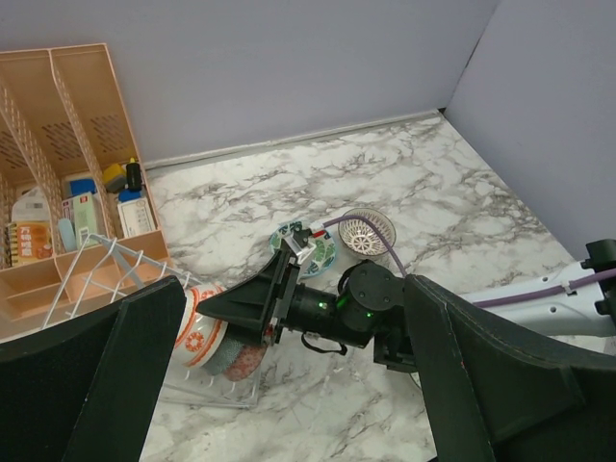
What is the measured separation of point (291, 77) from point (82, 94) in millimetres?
402

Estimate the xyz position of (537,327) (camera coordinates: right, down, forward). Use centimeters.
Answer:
(22.8, 9.2, 37.7)

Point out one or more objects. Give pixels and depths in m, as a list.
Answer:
- orange-red bowl (197, 333): 0.448 m

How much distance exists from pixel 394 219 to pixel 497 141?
410mm

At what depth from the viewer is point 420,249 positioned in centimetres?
79.7

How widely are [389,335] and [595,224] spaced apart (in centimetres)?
67.3

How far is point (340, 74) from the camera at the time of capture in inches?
33.87

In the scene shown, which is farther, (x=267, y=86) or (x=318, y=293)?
(x=267, y=86)

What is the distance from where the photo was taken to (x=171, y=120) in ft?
2.54

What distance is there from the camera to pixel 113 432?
9.7 cm

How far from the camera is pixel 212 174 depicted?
83.9cm

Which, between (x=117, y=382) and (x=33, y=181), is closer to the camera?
(x=117, y=382)

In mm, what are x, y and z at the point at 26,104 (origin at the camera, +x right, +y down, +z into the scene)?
(-481, -222, 629)

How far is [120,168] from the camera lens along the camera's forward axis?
2.534ft

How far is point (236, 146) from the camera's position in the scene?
2.918 feet

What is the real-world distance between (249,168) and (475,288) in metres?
0.55

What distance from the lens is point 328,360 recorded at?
637 millimetres

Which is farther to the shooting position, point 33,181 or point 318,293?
point 33,181
